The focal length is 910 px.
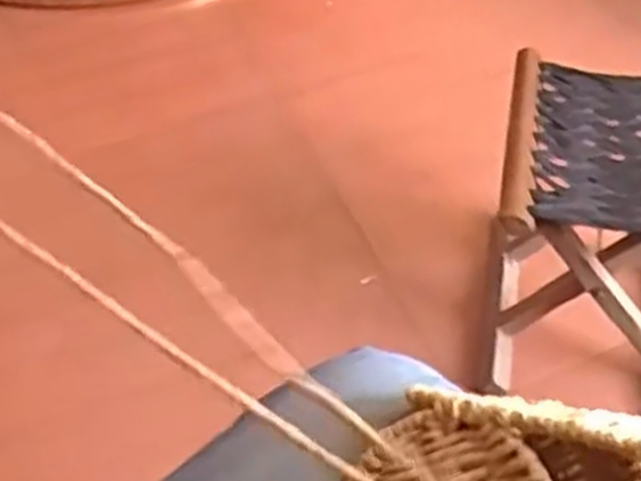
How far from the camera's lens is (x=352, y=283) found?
1116 mm

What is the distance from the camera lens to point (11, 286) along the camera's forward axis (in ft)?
3.65

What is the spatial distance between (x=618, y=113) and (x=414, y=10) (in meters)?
0.61

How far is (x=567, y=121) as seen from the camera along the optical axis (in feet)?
3.03

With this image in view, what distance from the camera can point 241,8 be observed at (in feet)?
4.93

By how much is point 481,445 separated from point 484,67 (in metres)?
1.04

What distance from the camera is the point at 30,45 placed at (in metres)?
1.49

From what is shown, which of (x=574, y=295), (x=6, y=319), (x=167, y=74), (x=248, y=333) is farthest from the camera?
(x=167, y=74)

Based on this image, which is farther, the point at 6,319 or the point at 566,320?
the point at 6,319

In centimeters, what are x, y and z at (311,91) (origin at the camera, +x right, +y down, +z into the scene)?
(-1.4, -22.7, 137.5)

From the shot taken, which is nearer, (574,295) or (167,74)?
(574,295)

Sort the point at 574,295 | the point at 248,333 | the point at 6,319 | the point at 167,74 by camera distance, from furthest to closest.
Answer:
1. the point at 167,74
2. the point at 6,319
3. the point at 574,295
4. the point at 248,333

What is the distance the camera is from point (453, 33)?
1418mm

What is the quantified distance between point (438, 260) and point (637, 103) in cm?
29.6

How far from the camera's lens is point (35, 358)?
40.73 inches

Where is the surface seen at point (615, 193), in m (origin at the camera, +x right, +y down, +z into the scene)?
(0.285, -0.045, 0.862)

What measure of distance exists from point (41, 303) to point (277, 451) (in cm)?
69.6

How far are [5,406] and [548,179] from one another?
0.61 meters

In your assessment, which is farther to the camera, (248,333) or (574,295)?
(574,295)

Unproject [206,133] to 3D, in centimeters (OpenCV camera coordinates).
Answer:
(-16.8, -16.0, 136.0)

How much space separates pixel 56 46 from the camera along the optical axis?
147.9cm

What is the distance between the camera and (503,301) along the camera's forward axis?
1.04m

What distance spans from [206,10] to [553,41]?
57.3 centimetres
